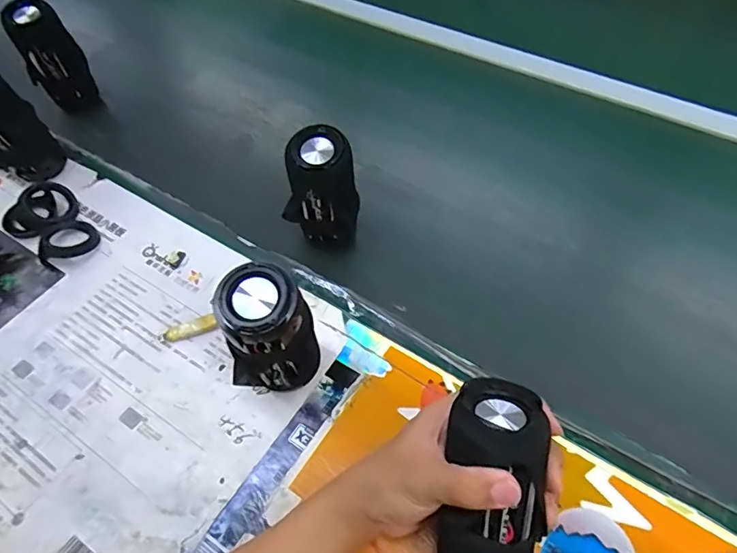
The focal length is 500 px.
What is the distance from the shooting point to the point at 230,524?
415mm

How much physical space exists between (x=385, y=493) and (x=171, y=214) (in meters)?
0.425

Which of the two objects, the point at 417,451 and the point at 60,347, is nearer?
the point at 417,451

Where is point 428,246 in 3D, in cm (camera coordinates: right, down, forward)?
(7.6, -3.8, 63.6)

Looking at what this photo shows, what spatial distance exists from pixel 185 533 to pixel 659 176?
40.25 inches

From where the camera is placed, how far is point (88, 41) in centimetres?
84.8

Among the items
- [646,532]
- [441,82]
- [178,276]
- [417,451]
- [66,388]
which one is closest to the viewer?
[417,451]

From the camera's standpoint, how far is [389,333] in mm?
511

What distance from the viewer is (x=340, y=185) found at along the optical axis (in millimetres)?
510

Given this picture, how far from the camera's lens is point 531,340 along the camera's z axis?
659 millimetres

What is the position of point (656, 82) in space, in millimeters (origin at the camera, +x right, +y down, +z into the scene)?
(604, -406, 1042)

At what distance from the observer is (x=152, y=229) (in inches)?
23.33

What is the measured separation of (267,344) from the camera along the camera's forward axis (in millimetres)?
380

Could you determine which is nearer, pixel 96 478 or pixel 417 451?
pixel 417 451

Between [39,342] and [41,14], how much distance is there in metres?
0.444

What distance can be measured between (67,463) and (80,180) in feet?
1.227

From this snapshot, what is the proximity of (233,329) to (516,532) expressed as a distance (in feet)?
0.777

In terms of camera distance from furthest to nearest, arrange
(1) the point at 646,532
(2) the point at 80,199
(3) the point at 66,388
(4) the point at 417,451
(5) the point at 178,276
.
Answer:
(2) the point at 80,199, (5) the point at 178,276, (3) the point at 66,388, (1) the point at 646,532, (4) the point at 417,451

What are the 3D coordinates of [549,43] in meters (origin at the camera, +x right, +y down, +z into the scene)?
(0.397, -0.512, 1.092)

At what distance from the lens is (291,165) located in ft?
1.599

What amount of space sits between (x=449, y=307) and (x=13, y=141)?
579 mm

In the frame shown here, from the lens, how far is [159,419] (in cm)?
46.8

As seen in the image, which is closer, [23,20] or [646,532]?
[646,532]
